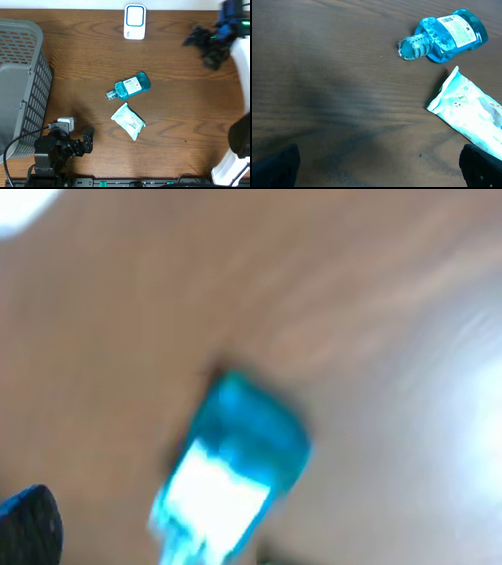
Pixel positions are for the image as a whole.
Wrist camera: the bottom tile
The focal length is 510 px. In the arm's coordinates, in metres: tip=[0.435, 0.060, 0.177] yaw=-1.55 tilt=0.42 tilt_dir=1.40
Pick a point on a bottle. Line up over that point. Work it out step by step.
Bottle: at (229, 464)
Spot straight below the gripper: (452, 284)
Gap right in the picture: about -0.115 m
Gap up in the picture: about -0.119 m
Picture right, in the arm's axes = (cos(yaw), sin(yaw)) = (cos(-1.55), sin(-1.55)) = (0.021, -1.000)
Picture up, in the arm's axes = (-sin(yaw), cos(yaw)) = (1.000, 0.021)
Move = gap right * picture right + gap up * picture up = -0.115 * (0.021, -1.000) + (-0.119) * (1.000, 0.021) = (-0.121, 0.113) m
Target = tip + move = (0.435, 0.060) + (-0.121, 0.113) = (0.314, 0.173) m
Distance to move = sqrt((-0.121)^2 + 0.113^2) = 0.166 m
Lined up before the move (within 0.02 m)? 0.166 >= 0.02, so no
